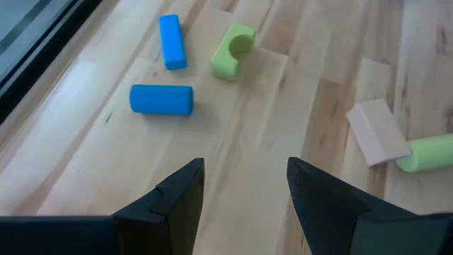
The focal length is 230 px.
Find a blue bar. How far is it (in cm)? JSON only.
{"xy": [170, 41], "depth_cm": 28.0}
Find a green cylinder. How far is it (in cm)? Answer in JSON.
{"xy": [428, 154], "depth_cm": 21.2}
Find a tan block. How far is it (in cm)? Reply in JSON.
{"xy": [376, 131], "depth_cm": 22.0}
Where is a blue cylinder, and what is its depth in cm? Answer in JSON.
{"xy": [161, 100], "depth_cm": 23.6}
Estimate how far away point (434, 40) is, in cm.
29.9
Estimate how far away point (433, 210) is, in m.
0.22
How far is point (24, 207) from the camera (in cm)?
22.1
